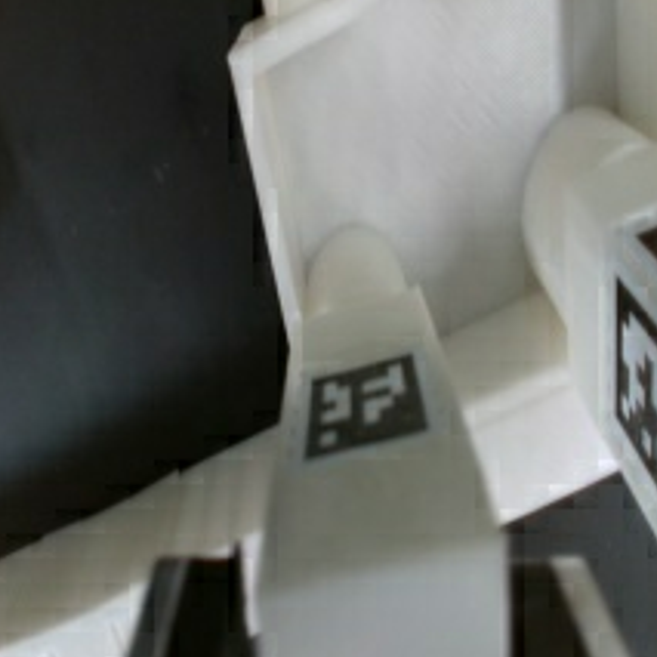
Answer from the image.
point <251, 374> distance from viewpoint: 15.9 centimetres.
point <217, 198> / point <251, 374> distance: 3.4 centimetres.
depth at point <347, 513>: 6.6 centimetres.
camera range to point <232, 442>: 16.5 centimetres.
